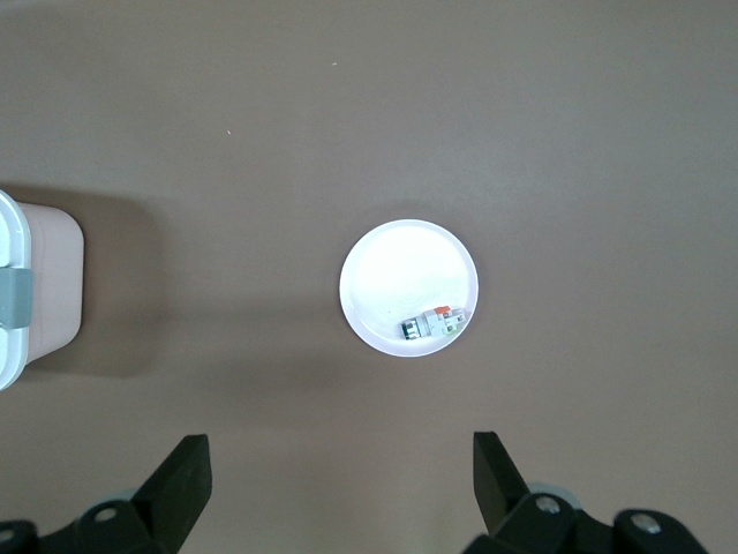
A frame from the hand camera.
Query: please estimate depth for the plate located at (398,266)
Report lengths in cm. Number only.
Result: 60.8
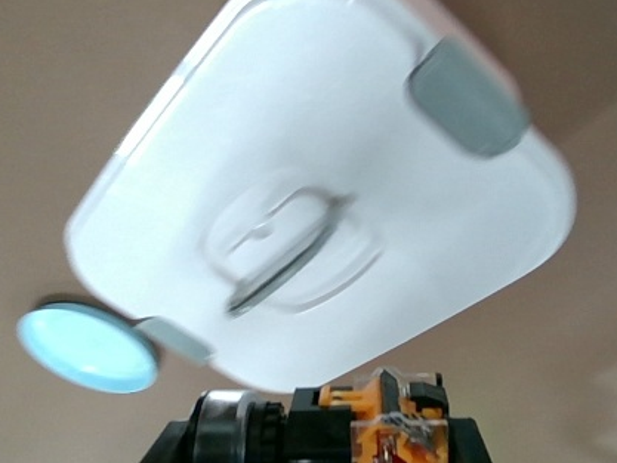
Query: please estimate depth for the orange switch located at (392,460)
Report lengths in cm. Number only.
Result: 13.6
